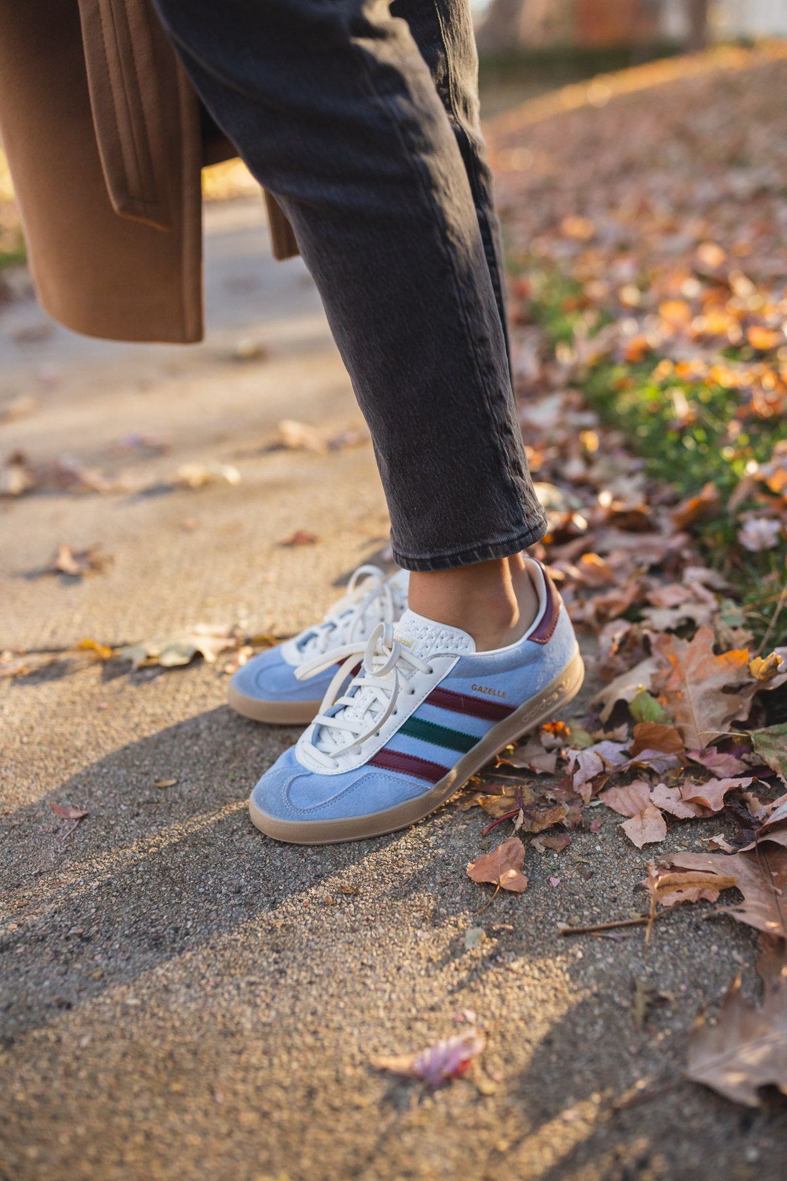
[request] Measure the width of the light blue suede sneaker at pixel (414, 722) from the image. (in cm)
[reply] 11.6
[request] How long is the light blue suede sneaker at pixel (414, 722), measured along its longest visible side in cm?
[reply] 25.0
